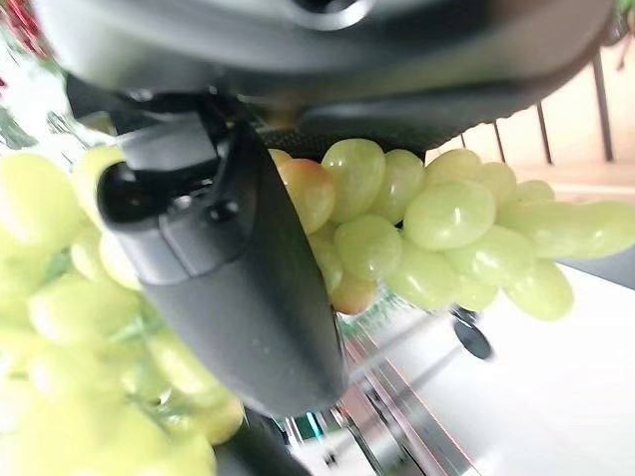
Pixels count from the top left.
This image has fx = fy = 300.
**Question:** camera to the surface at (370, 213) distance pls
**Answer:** 9.7 cm

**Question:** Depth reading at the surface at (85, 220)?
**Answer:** 7.8 cm

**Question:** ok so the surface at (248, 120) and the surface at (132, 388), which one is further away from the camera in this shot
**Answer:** the surface at (132, 388)

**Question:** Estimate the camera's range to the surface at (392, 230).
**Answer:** 9.4 cm

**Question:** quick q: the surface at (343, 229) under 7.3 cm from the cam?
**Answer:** no

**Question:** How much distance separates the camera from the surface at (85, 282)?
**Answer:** 7.8 cm

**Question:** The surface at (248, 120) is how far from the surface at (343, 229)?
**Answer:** 4.4 cm

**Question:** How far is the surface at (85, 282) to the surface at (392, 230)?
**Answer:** 8.8 cm

